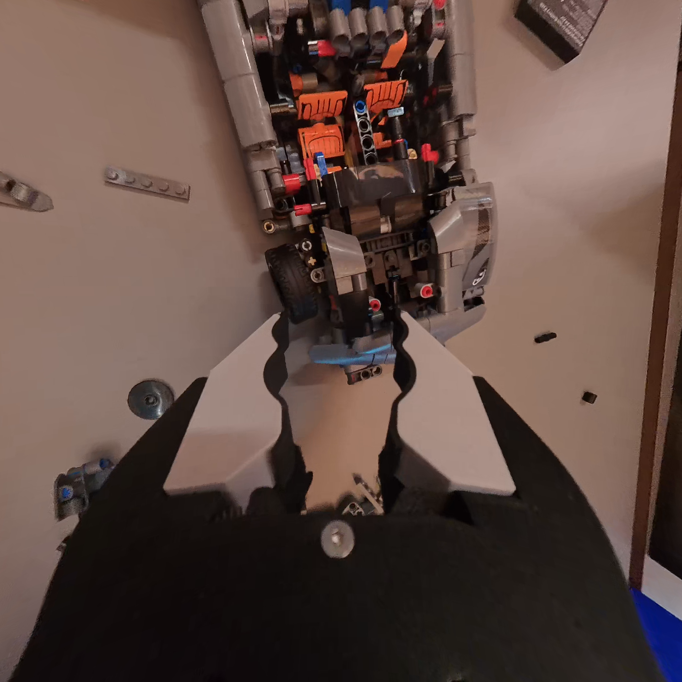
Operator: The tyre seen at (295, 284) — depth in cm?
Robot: 14.4
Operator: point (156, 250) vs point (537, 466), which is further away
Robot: point (156, 250)
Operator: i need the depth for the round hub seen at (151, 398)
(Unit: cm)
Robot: 17.1
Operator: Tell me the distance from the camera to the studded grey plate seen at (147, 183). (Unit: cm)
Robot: 15.3
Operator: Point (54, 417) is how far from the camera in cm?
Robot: 16.2
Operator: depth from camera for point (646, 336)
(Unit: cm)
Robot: 25.6
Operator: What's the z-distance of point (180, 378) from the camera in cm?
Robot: 17.5
